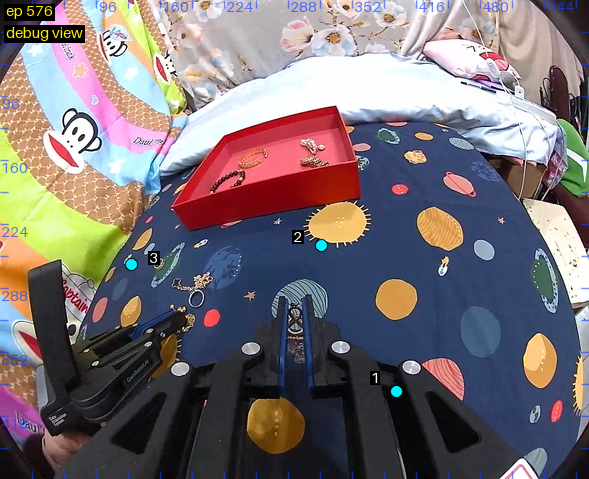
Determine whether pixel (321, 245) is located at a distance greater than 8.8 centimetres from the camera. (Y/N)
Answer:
Y
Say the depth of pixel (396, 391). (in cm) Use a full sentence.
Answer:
The depth of pixel (396, 391) is 6.2 centimetres.
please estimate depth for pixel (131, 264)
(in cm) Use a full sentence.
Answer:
In this image, the depth of pixel (131, 264) is roughly 30.7 centimetres.
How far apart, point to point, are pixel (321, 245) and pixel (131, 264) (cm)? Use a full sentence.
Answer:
The distance separating pixel (321, 245) and pixel (131, 264) is roughly 31.1 centimetres.
